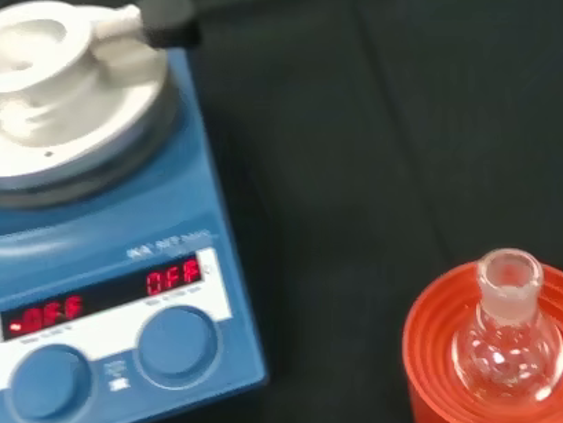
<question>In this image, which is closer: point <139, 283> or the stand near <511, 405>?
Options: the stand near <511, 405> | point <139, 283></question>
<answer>the stand near <511, 405></answer>
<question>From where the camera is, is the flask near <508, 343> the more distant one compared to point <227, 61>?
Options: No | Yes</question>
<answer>No</answer>
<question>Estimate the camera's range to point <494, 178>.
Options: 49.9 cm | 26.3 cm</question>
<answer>49.9 cm</answer>
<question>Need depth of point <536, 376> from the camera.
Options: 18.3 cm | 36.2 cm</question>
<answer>36.2 cm</answer>
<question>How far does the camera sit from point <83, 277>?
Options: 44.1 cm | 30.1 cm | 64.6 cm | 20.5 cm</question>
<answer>44.1 cm</answer>
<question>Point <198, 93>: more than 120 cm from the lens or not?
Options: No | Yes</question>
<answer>No</answer>
